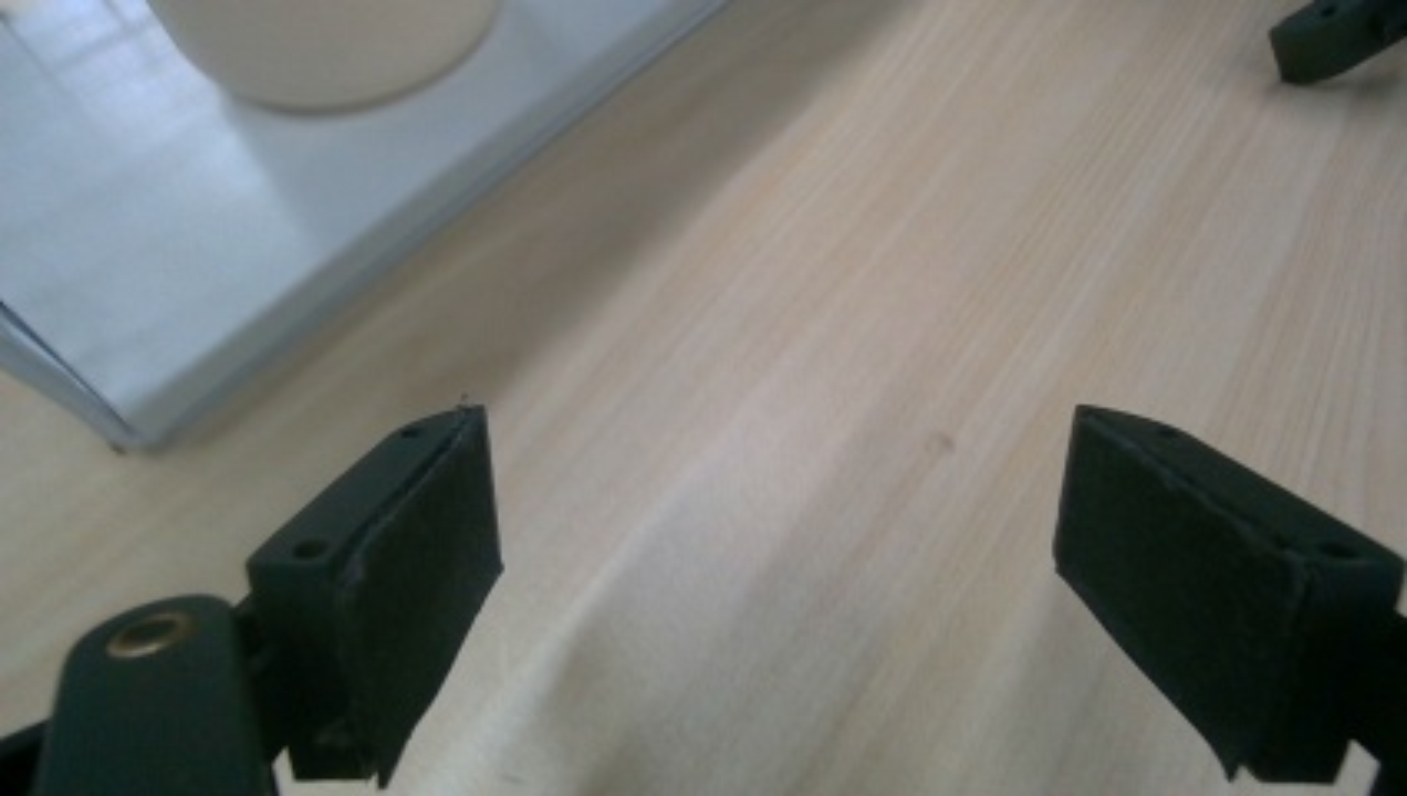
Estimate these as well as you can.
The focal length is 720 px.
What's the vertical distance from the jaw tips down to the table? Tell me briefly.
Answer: The drop is 3.2 cm.
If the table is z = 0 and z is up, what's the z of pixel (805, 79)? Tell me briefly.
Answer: Its height is 0.0 cm.
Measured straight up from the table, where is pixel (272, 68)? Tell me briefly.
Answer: Its height is 2.7 cm.
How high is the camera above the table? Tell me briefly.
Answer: It's 13.2 cm up.
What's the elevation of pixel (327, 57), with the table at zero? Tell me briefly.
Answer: Its height is 2.9 cm.
